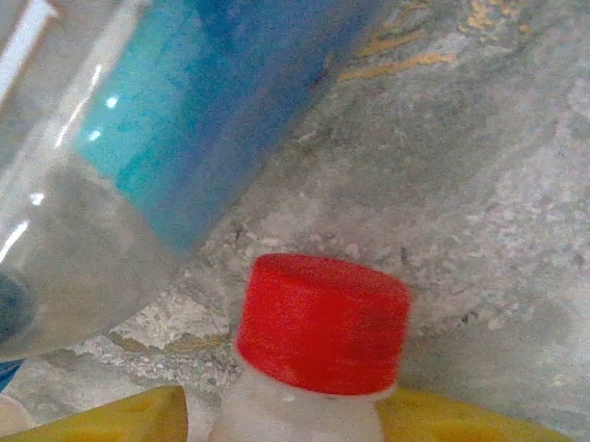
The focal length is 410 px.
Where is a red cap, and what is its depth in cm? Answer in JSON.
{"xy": [325, 319], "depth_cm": 6.6}
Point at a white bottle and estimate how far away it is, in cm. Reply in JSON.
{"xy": [297, 434], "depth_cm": 6.9}
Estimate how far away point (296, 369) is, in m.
0.067
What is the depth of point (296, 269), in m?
0.075
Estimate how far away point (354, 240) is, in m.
0.087
